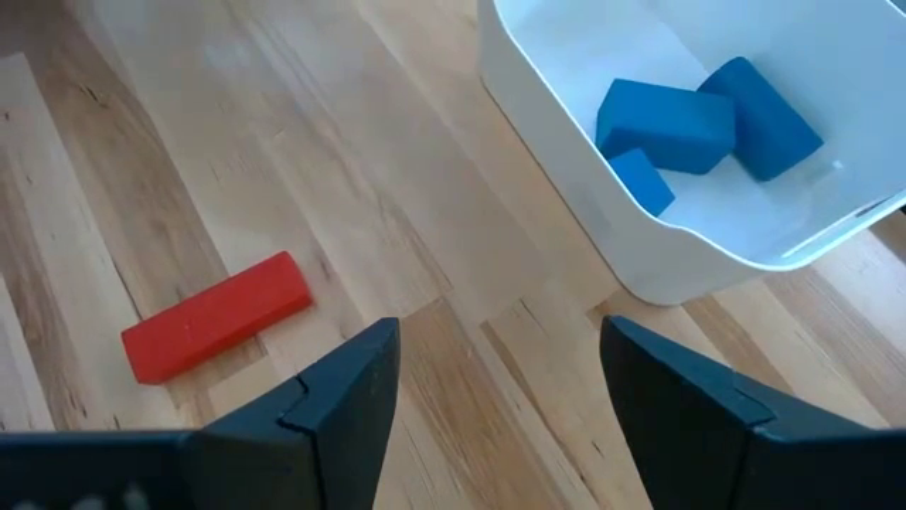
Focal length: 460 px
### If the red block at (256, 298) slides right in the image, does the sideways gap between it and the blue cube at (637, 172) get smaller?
yes

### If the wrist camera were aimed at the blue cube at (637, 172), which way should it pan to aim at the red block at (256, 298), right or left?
left

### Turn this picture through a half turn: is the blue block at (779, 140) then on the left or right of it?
left

